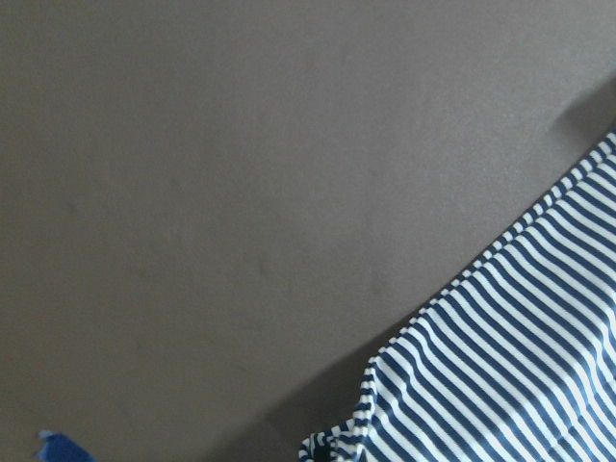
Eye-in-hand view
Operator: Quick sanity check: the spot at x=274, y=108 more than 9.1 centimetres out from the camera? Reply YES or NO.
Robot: YES
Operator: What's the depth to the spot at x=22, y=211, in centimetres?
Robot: Somewhere near 14.7 centimetres.
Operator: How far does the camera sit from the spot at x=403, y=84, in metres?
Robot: Maybe 0.177 metres.
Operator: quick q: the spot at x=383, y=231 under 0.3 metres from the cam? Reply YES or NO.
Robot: YES
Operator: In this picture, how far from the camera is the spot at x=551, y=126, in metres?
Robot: Maybe 0.193 metres.
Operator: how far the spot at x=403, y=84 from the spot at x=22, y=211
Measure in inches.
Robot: It comes to 5.7 inches.
